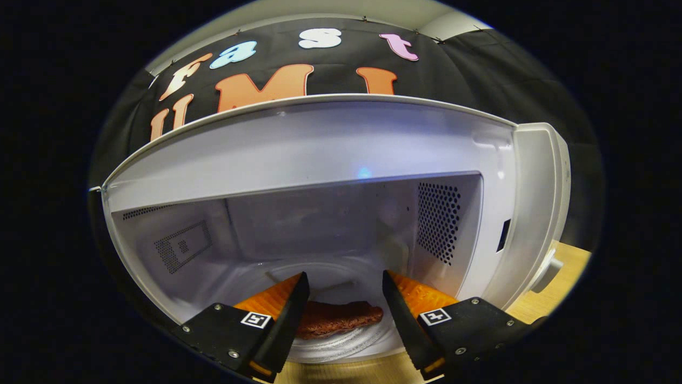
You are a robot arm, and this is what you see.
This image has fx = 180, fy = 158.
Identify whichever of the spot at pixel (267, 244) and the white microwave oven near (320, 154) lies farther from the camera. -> spot at pixel (267, 244)
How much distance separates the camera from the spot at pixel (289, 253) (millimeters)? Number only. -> 293
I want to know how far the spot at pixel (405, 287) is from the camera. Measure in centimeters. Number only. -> 10.6
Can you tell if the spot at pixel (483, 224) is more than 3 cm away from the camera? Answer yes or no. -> yes
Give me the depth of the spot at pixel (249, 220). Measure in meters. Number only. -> 0.277
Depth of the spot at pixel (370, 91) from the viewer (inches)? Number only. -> 18.6
